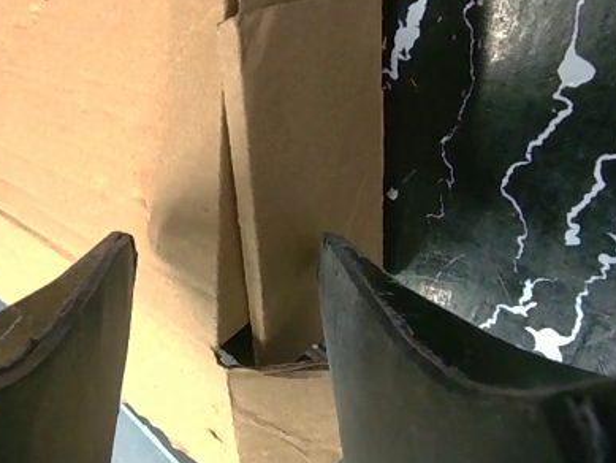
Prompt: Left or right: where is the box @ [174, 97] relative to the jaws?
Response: Confirmed: left.

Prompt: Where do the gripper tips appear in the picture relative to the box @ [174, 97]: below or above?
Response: The gripper tips appear below the box @ [174, 97] in the picture.

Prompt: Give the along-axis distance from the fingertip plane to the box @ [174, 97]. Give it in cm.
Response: Estimated 2.1 cm.

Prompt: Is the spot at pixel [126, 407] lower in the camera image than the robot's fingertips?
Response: Yes.

